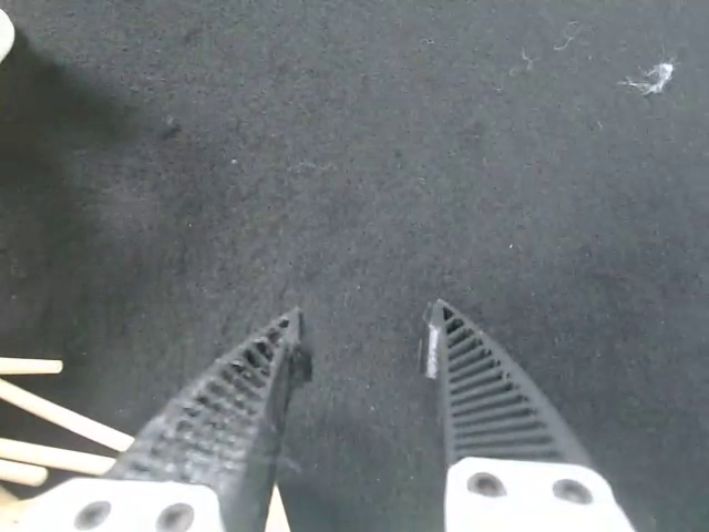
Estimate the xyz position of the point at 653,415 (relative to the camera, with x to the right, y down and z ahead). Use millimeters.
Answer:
(110, 57, 192)

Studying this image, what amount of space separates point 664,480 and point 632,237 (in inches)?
3.87

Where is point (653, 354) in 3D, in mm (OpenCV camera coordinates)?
(115, 35, 201)

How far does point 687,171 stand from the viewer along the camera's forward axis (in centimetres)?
23.1

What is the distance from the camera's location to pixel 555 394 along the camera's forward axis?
0.19 m

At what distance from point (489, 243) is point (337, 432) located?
100mm

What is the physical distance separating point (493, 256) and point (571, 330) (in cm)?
4.3

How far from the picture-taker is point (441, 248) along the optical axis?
0.702 ft

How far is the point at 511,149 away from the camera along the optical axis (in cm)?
22.7

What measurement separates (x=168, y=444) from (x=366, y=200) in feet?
0.48

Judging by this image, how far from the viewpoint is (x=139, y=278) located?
201 millimetres

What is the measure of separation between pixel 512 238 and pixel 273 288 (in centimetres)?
10.4

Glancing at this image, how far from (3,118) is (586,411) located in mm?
277

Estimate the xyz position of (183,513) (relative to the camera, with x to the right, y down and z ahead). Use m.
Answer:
(-0.028, 0.038, 0.077)

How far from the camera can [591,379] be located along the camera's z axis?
0.644ft

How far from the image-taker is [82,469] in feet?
0.58

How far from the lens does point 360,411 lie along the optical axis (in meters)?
0.19

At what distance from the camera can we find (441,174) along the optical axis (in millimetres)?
222
